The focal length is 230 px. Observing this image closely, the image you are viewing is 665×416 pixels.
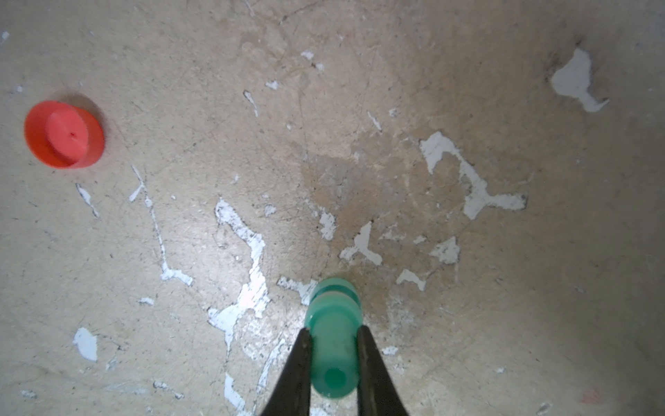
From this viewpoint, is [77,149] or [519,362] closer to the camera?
[77,149]

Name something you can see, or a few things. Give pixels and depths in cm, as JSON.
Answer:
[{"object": "green stamp", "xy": [332, 345], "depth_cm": 8.1}]

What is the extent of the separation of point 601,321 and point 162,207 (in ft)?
0.791

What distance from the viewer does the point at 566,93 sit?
11.3 cm

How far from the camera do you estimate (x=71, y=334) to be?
4.70 inches

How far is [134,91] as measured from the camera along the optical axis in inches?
4.12

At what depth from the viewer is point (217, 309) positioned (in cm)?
12.1

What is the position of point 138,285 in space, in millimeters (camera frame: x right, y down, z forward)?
(-97, 37, 117)

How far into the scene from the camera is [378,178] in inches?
4.51

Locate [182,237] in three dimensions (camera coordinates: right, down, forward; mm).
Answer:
(-73, 14, 115)

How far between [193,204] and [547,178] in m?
0.176

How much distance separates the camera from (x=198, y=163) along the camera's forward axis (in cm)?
11.0

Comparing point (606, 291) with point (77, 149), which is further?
point (606, 291)

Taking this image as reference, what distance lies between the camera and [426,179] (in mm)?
116

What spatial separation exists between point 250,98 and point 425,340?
5.76 inches

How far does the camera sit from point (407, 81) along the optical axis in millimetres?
109

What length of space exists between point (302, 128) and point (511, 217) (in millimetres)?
113
